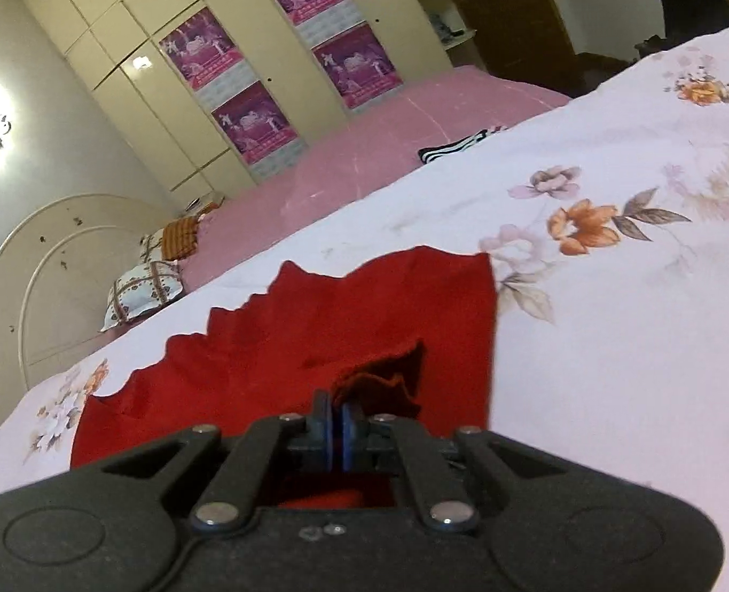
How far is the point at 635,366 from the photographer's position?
0.149m

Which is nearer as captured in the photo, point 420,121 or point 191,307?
point 191,307

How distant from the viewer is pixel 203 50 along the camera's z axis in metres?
2.029

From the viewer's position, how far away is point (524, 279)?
0.743 feet

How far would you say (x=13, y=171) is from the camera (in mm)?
1310

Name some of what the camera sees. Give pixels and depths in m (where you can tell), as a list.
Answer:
- black-and-white striped cloth (459, 149)
- bedspread (613, 317): 0.174 m
- red garment (346, 317): 0.255 m

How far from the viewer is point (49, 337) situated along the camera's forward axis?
1.229 m

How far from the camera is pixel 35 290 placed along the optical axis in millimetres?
1235

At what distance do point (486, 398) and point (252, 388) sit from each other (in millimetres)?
138

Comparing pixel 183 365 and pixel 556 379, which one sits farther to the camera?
pixel 183 365

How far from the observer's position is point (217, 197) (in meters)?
2.575

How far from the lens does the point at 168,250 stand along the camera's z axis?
1.787 meters

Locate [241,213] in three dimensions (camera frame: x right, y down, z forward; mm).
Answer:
(-579, -395, 1817)

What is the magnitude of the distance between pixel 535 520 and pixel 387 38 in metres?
2.659

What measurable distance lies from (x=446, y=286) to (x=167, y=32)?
8.818 feet

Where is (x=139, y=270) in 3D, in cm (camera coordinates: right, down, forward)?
(-90.8, -10.9, 144.3)

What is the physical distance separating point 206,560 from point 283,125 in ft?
8.752

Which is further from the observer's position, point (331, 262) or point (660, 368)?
point (331, 262)
